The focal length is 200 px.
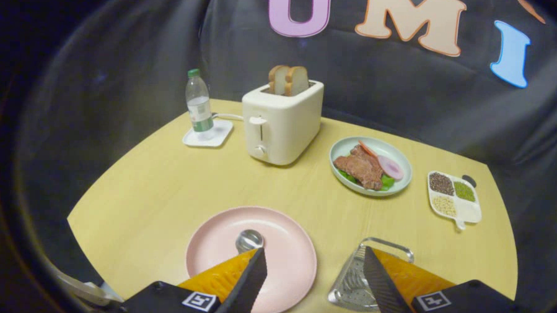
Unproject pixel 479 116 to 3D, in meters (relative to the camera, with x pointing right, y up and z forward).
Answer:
(0.628, 0.177, 0.400)

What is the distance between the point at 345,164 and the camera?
0.419m

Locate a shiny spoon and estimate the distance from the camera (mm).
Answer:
(248, 240), 297 mm

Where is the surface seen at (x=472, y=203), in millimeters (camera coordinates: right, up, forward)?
(437, -117, 292)

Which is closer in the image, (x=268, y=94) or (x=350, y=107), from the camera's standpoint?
(x=268, y=94)

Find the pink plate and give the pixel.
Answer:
(286, 257)

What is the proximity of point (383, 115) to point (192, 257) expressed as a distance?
710 millimetres

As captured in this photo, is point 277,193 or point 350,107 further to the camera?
point 350,107

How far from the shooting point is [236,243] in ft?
0.975

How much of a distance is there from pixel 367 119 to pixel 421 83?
253mm

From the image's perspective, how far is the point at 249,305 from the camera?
0.283 ft

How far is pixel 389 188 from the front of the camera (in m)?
0.374

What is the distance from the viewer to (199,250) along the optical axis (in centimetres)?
28.1

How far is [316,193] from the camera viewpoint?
0.396 metres

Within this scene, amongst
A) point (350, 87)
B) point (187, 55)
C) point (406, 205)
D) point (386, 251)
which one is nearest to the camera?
point (386, 251)

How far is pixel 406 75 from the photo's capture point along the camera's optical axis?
0.495 metres

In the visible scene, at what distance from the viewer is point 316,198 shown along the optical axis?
38.4 centimetres

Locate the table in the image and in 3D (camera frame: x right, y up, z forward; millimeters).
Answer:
[157, 190], at (-299, -82, 420)

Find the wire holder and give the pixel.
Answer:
[354, 288]

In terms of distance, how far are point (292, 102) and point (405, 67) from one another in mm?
417

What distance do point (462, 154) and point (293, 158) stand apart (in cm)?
61.3
